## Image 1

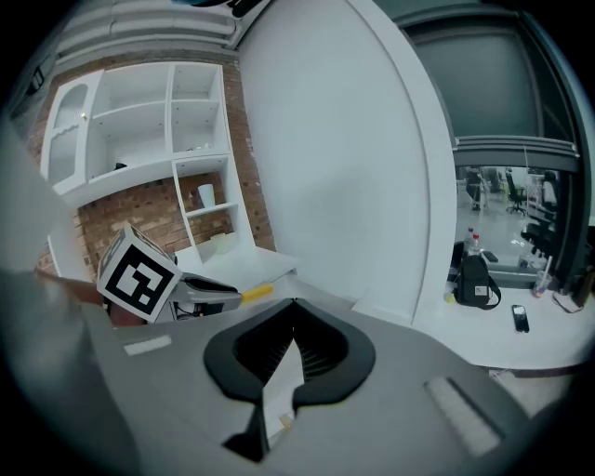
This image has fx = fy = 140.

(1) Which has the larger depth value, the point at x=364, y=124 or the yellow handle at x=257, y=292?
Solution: the point at x=364, y=124
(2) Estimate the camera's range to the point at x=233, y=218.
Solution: approx. 80.0 cm
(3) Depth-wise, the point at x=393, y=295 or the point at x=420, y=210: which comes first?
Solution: the point at x=420, y=210
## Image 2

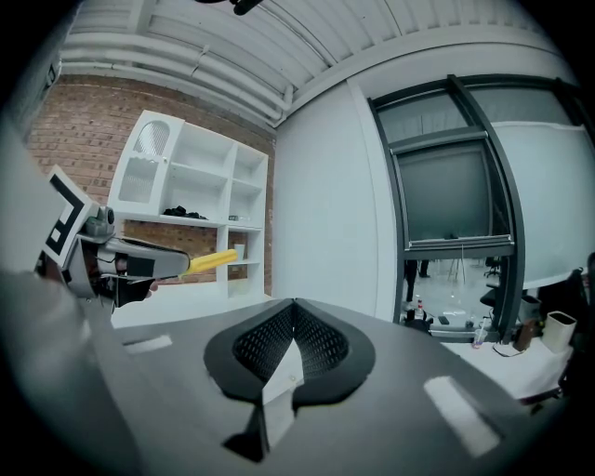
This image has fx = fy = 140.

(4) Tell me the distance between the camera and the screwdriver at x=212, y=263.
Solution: approx. 18.4 cm
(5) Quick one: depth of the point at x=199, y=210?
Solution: approx. 93.6 cm
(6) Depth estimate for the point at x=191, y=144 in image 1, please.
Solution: approx. 65.6 cm
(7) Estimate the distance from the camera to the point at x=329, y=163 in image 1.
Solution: approx. 62.1 cm
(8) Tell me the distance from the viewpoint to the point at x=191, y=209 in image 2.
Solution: approx. 89.7 cm
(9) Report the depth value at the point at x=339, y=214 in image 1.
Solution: approx. 67.6 cm
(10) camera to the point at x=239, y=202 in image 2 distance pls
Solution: approx. 117.7 cm
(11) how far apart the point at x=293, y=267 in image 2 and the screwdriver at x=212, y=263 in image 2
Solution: approx. 112.2 cm
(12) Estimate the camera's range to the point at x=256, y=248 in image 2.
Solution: approx. 110.2 cm
